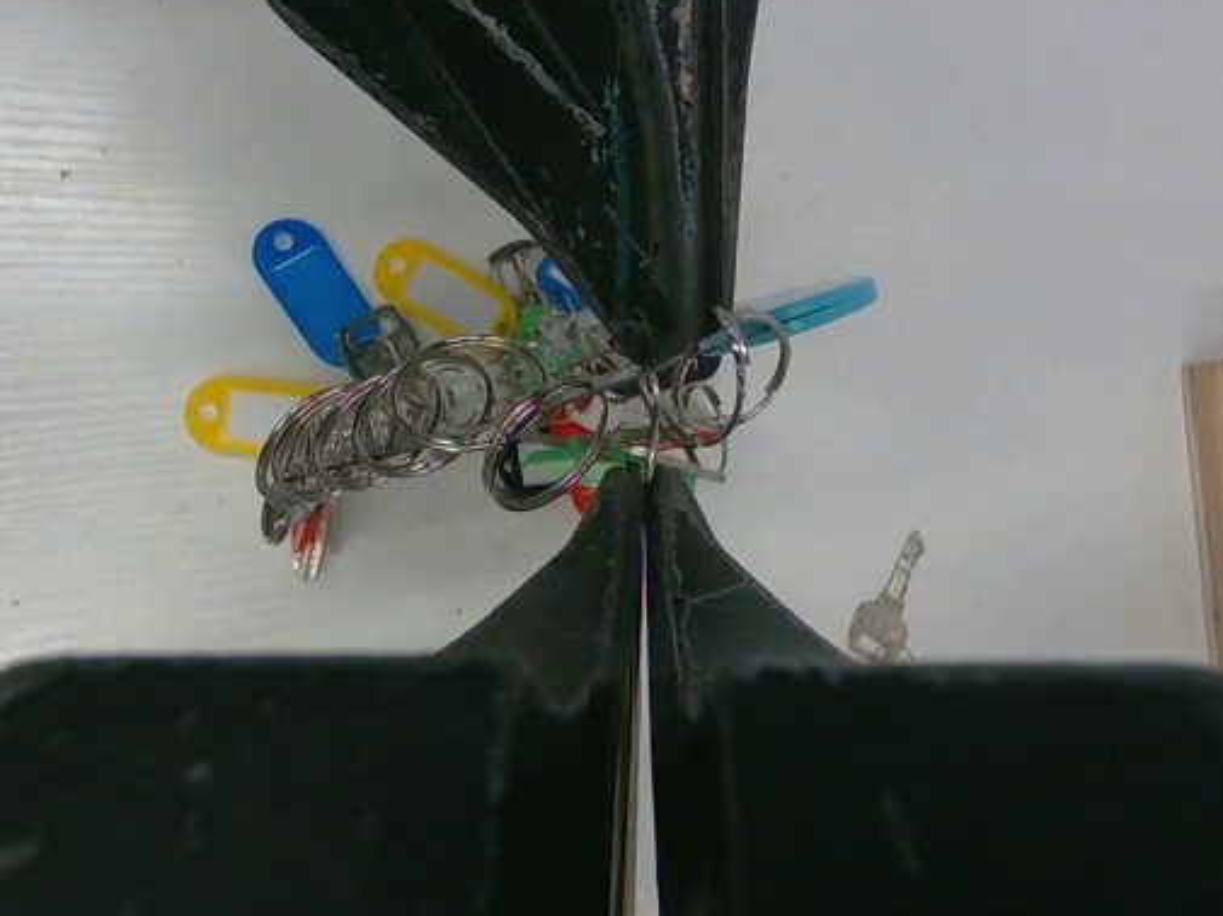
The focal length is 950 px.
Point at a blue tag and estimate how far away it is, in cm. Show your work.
Position in the image: (301, 267)
Endpoints: (268, 223), (340, 326)
Size in pixels = √((340 - 268)² + (326 - 223)²) = 126 px
True size ≈ 3.7 cm
Depth = focal length · true size / size in pixels = 950 · 3.7 / 126 = 27.9 cm
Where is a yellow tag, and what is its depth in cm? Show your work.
Position in the image: (420, 279)
Endpoints: (426, 326), (461, 265)
Size in pixels = √((461 - 426)² + (326 - 265)²) = 70 px
True size ≈ 2.2 cm
Depth = focal length · true size / size in pixels = 950 · 2.2 / 70 = 29.9 cm
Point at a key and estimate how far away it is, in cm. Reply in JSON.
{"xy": [877, 636], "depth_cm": 35.8}
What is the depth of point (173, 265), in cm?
27.0
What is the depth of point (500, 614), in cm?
8.9
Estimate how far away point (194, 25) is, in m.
0.28
